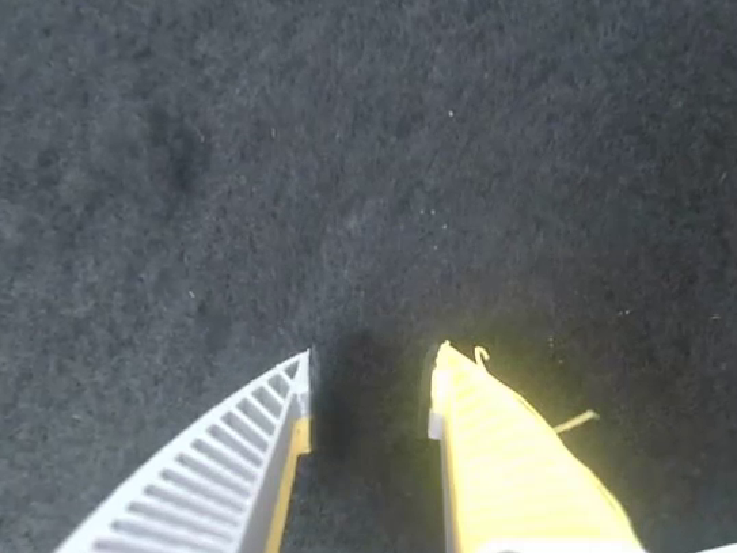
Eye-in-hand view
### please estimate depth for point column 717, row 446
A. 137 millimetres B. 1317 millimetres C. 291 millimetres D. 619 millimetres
A

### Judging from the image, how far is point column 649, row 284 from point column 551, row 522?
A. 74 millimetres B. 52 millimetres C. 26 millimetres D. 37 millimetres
A

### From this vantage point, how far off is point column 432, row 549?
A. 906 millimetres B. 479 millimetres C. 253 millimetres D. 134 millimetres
D

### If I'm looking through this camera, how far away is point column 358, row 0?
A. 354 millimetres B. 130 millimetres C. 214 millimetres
B

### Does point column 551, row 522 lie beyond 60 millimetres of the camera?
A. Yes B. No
A

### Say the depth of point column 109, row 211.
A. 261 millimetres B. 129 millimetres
B

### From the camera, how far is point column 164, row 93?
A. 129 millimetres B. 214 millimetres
A

